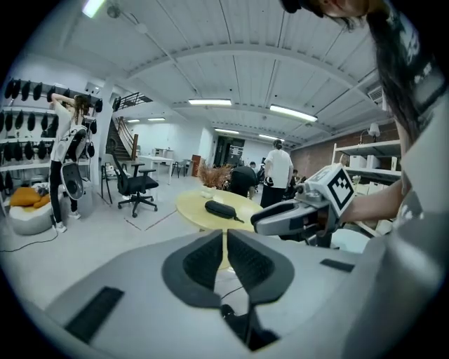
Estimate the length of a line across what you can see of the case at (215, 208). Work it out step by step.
Physical size ~ 16.5 cm
Edges: (204, 204), (236, 215)
Size in the image = sqrt((236 - 204)**2 + (215 - 204)**2) = 34 px
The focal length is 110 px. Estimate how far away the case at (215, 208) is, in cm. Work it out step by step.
Depth = focal length * physical size / size in the image = 110 * 16.5 / 34 = 53.4 cm
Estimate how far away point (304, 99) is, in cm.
183.7
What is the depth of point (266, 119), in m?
3.515
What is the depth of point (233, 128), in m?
4.693
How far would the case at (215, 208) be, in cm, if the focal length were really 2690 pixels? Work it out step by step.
Depth = focal length * physical size / size in the image = 2690 * 16.5 / 34 = 1305.4 cm
